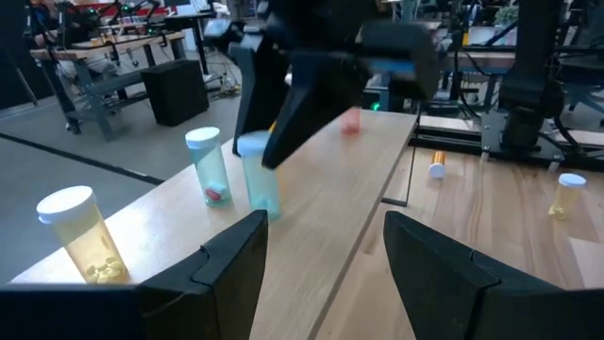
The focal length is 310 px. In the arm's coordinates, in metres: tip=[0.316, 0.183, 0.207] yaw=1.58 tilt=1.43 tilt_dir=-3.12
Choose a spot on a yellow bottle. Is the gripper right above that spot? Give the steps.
Yellow bottle: pixel (81, 235)
Spot straight below the gripper: below the image
Gap right in the image ≈ -0.138 m
Gap up in the image ≈ 0.044 m
Image right, in the arm's axes = (cos(yaw), sin(yaw)) = (cos(1.58), sin(1.58)) = (-0.009, 1.000)
Image up, in the arm's axes = (-sin(yaw), cos(yaw)) = (-1.000, -0.009)
Move = gap right × image right + gap up × image up = -0.138 × (-0.009, 1.000) + 0.044 × (-1.000, -0.009) = (-0.043, -0.138) m
Goal = tip + move = (0.316, 0.183) + (-0.043, -0.138) = (0.273, 0.045) m
Length of the move = √((-0.043)² + (-0.138)²) = 0.145 m
Lined up (within 0.02 m)? 0.145 ≥ 0.02, so no
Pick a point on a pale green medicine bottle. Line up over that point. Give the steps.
Pale green medicine bottle: pixel (260, 184)
Spot straight below the gripper: below the image
Gap right in the image ≈ -0.047 m
Gap up in the image ≈ 0.108 m
Image right, in the arm's axes = (cos(yaw), sin(yaw)) = (cos(1.58), sin(1.58)) = (-0.009, 1.000)
Image up, in the arm's axes = (-sin(yaw), cos(yaw)) = (-1.000, -0.009)
Move = gap right × image right + gap up × image up = -0.047 × (-0.009, 1.000) + 0.108 × (-1.000, -0.009) = (-0.108, -0.048) m
Goal = tip + move = (0.316, 0.183) + (-0.108, -0.048) = (0.208, 0.135) m
Length of the move = √((-0.108)² + (-0.048)²) = 0.118 m
Lined up already (within 0.02 m)? 0.118 ≥ 0.02, so no
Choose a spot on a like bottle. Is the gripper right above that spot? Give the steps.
Like bottle: pixel (209, 165)
Spot straight below the gripper: below the image
Gap right in the image ≈ -0.089 m
Gap up in the image ≈ 0.130 m
Image right, in the arm's axes = (cos(yaw), sin(yaw)) = (cos(1.58), sin(1.58)) = (-0.009, 1.000)
Image up, in the arm's axes = (-sin(yaw), cos(yaw)) = (-1.000, -0.009)
Move = gap right × image right + gap up × image up = -0.089 × (-0.009, 1.000) + 0.130 × (-1.000, -0.009) = (-0.129, -0.090) m
Goal = tip + move = (0.316, 0.183) + (-0.129, -0.090) = (0.187, 0.093) m
Length of the move = √((-0.129)² + (-0.090)²) = 0.157 m
Lined up (within 0.02 m)? 0.157 ≥ 0.02, so no
